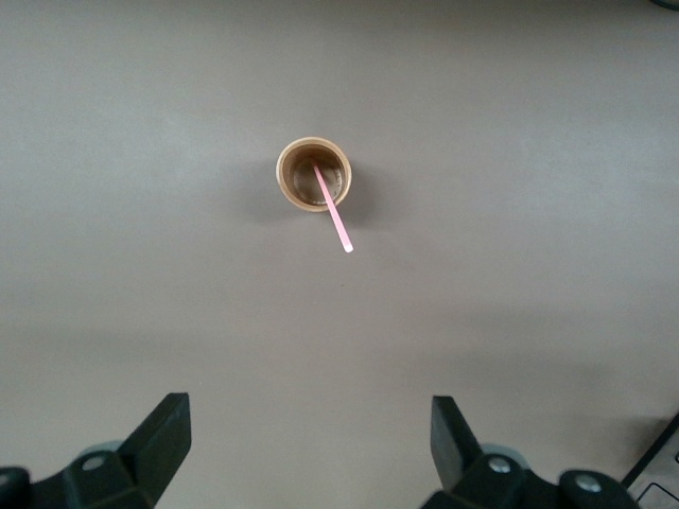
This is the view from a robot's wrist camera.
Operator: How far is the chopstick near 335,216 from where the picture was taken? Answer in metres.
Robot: Approx. 0.438 m
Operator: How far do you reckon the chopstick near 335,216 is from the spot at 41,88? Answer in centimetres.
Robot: Approx. 46.4 cm
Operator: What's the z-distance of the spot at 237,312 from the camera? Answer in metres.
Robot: Approx. 0.593 m
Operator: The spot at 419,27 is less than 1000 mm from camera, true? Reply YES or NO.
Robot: YES
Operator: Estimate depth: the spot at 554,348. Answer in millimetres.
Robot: Approx. 594 mm
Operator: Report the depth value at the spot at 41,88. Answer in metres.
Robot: Approx. 0.559 m
